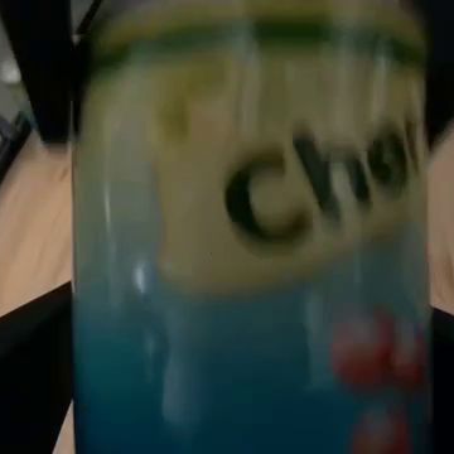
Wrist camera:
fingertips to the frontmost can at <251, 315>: 55 mm.
